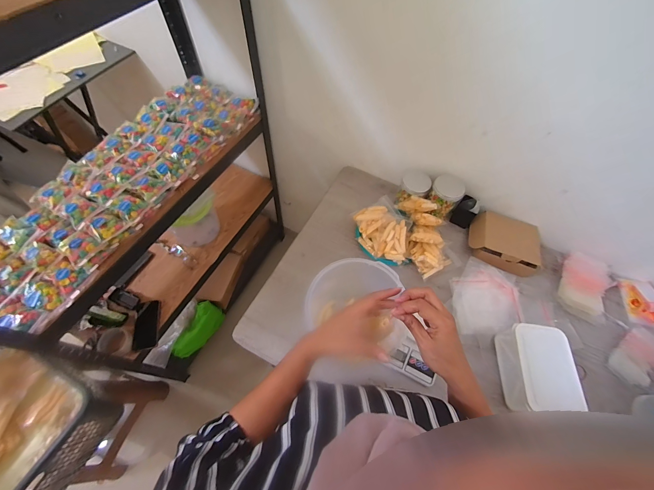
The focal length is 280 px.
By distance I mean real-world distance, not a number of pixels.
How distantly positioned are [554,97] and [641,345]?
0.658 meters

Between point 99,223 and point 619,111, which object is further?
point 99,223

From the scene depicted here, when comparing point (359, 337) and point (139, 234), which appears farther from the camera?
point (139, 234)

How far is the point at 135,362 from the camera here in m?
0.932

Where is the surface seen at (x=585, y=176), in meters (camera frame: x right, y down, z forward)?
(0.636, -0.168, 0.695)

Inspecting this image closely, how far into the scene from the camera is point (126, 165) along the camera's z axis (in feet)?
2.580

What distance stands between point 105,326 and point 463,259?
1.207m

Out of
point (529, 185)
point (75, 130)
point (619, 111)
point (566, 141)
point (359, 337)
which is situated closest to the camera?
point (359, 337)

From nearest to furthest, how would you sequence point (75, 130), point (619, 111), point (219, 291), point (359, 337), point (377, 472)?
point (377, 472), point (359, 337), point (619, 111), point (219, 291), point (75, 130)

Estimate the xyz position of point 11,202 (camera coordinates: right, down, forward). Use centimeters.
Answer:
(-140.4, -18.9, 125.6)

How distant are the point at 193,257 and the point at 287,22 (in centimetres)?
85.1

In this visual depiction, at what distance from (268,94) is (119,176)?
524 millimetres

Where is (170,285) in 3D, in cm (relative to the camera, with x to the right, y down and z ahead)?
(-57.6, 14.9, 104.2)

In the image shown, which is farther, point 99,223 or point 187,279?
point 187,279

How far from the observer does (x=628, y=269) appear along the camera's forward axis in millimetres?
837

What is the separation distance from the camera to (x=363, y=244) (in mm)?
832

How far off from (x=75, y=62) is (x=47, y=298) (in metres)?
0.909

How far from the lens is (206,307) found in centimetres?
125.9

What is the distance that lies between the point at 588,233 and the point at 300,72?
3.155 feet

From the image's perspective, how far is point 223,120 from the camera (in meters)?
0.911

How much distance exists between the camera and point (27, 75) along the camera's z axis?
0.977 meters

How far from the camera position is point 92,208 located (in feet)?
2.325

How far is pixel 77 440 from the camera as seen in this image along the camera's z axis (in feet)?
2.267
